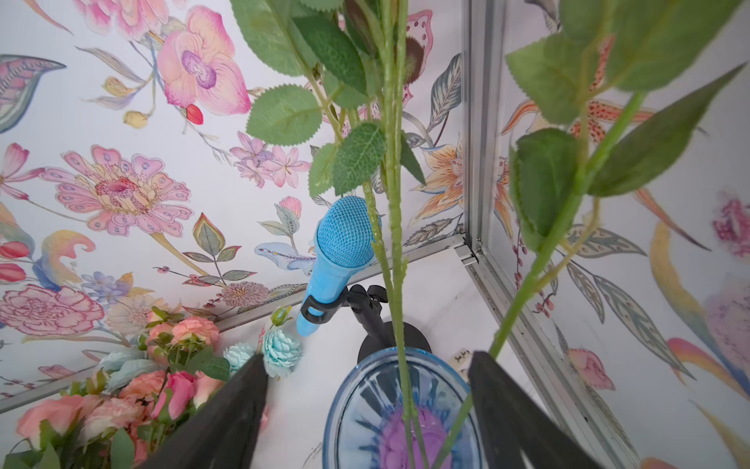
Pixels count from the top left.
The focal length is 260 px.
Which way should the camera pan to push the pink bloom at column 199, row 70 out of the frame as quickly as possible: left or right? -> right
If only the right half of the picture were blacked out, would the pink bloom be mostly blacked out too? -> no
Reading the picture as a north-up map, is the mic further south than the pink bloom? -> yes
A caption banner slides in from one edge of the photo. From which edge, bottom or top, must it come to cover the pink bloom before the mic? -> top
